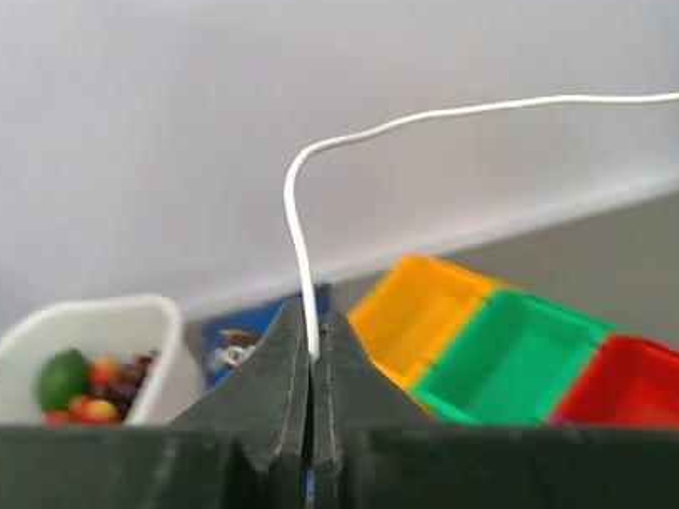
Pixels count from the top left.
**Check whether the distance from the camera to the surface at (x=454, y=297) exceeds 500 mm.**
Yes

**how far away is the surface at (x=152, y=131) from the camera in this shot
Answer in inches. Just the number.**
30.0

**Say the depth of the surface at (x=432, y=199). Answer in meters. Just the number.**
0.822

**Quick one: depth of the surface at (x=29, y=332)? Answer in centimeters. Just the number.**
80.0

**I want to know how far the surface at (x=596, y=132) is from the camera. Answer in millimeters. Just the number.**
754

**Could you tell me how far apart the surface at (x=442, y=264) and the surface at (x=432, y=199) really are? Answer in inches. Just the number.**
4.2

